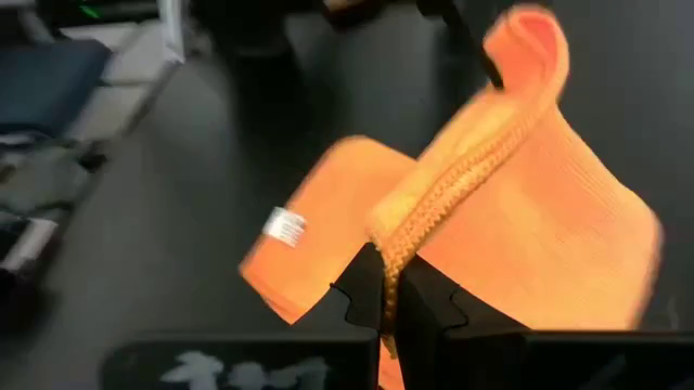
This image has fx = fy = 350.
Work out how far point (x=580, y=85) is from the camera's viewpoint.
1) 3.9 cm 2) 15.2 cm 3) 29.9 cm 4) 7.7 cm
3
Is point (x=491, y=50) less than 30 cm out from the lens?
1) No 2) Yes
2
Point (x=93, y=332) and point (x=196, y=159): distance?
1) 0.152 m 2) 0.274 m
1
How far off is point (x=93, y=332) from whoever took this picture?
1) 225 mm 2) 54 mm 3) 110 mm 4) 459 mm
1
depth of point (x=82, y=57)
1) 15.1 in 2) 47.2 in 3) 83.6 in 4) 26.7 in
2
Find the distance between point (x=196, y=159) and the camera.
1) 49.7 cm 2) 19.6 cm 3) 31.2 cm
3
